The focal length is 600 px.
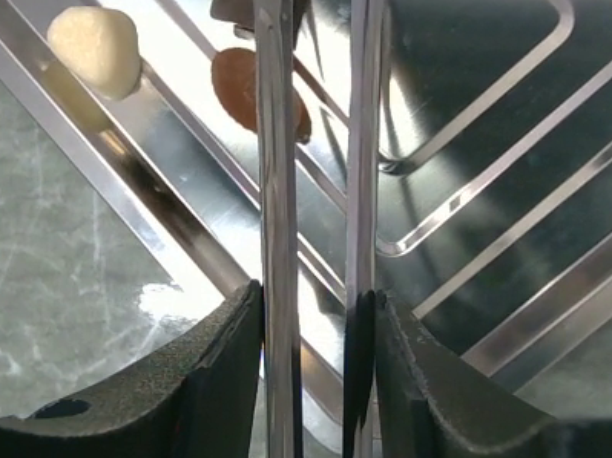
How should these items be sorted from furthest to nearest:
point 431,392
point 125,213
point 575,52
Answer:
point 125,213
point 575,52
point 431,392

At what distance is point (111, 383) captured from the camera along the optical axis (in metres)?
0.089

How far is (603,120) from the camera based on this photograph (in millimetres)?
210

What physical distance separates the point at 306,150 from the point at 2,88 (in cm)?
12.4

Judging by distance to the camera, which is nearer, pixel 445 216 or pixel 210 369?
pixel 210 369

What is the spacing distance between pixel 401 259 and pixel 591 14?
11.2 cm

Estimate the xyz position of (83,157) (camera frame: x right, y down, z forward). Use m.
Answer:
(-0.084, -0.027, 0.232)

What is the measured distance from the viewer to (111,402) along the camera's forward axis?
0.263ft

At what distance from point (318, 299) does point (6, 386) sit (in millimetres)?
137

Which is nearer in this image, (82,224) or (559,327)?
(559,327)

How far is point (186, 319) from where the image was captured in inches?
9.49

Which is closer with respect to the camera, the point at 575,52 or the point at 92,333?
the point at 575,52

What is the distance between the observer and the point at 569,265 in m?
0.216

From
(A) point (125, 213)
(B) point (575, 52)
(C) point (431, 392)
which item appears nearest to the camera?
(C) point (431, 392)

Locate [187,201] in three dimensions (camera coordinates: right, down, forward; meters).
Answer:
(-0.045, -0.011, 0.236)

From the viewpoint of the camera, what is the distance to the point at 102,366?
248 millimetres

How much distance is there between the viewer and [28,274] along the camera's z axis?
0.249 metres

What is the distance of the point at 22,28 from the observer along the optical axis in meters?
0.237

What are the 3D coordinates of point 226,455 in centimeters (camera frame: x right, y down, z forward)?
(-1.4, 4.0, 10.6)

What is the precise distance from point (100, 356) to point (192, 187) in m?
0.079

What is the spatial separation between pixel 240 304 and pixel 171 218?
112mm

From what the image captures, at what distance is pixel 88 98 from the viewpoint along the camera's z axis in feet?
0.777

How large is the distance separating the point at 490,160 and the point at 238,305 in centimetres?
12.8
